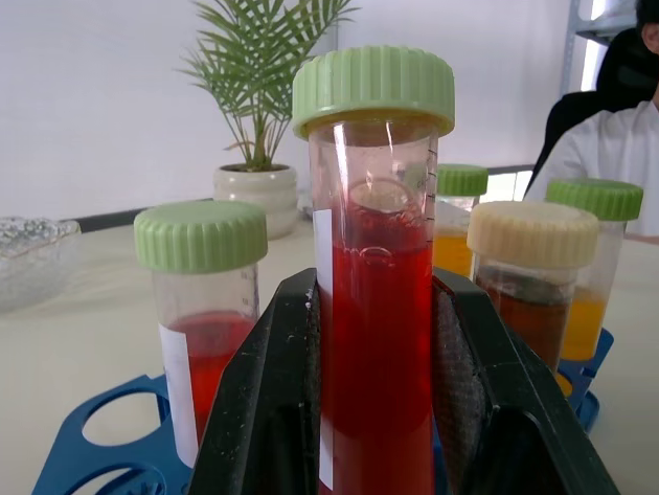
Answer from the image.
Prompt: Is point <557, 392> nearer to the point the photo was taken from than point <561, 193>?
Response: Yes.

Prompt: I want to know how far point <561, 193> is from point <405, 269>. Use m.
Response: 0.131m.

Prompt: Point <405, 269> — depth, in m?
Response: 0.078m.

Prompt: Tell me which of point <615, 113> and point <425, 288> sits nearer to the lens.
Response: Point <425, 288>.

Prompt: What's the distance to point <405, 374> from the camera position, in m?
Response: 0.080m.

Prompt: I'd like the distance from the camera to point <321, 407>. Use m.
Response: 0.087m.

